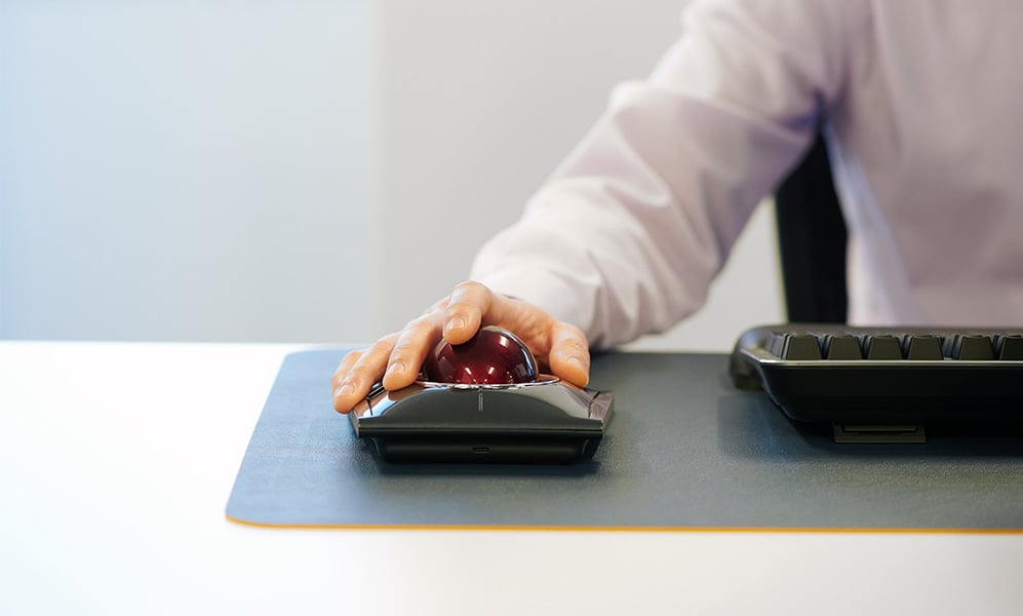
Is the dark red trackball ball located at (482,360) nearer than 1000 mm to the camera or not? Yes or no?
yes

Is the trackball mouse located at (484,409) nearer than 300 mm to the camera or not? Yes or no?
no

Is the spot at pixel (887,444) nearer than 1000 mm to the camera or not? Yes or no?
yes

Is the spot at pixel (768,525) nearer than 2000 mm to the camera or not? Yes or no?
yes

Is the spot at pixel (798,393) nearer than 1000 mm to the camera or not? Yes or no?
yes

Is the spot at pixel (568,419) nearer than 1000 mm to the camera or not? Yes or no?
yes

